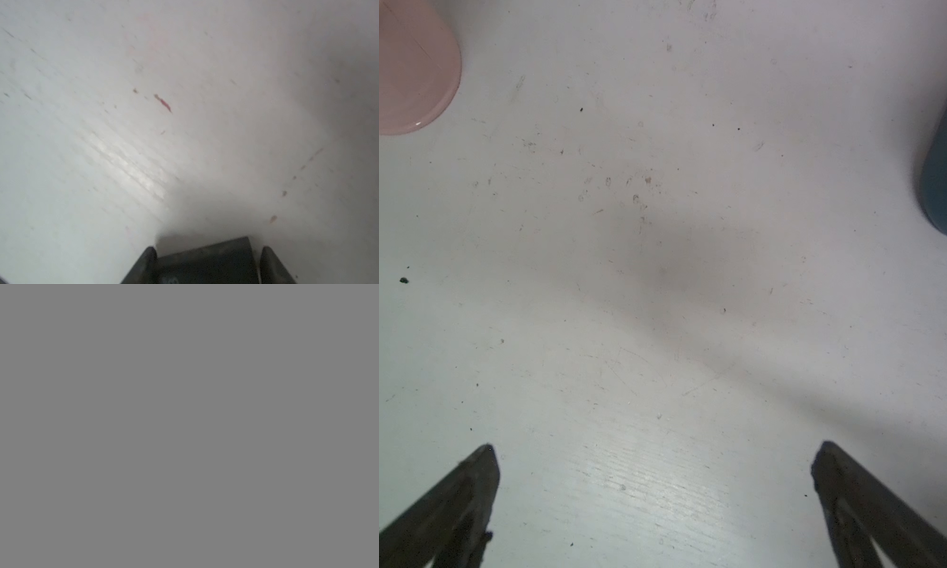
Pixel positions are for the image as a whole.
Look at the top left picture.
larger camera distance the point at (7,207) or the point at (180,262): the point at (7,207)
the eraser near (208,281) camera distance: 8.3 cm
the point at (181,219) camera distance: 9.8 cm
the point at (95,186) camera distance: 10.2 cm
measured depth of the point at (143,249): 10.2 cm
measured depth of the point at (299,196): 9.0 cm
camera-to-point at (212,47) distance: 9.0 cm
